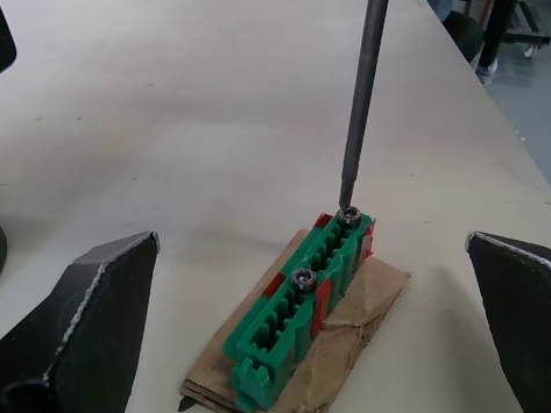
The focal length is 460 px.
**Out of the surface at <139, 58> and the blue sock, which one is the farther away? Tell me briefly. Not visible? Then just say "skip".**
skip

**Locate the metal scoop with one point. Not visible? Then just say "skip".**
skip

